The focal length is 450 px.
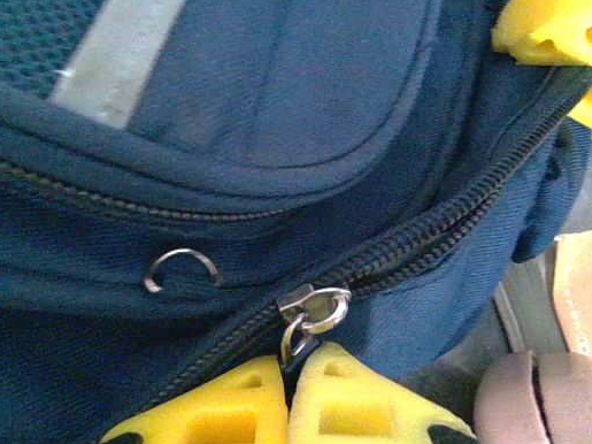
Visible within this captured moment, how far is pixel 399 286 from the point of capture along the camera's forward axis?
88 mm

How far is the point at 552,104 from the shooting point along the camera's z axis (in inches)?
3.98

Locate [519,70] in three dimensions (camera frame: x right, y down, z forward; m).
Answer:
(0.057, -0.039, 0.115)

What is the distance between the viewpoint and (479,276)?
0.340 ft

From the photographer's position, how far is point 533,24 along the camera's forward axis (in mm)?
108

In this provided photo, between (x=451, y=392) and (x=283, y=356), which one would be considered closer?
(x=283, y=356)

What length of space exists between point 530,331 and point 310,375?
0.130m

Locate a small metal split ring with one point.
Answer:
[182, 269]

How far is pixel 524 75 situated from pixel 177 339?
0.343 feet

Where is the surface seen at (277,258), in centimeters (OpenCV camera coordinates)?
(-0.4, 0.7, 9.3)

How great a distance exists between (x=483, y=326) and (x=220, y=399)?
0.405 feet

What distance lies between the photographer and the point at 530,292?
18.2 cm

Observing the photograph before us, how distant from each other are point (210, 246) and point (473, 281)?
5.9cm

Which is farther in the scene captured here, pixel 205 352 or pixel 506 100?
pixel 506 100

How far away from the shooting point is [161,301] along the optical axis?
0.275 feet

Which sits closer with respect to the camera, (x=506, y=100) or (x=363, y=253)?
(x=363, y=253)

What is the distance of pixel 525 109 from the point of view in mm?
105

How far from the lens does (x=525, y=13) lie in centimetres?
11.2
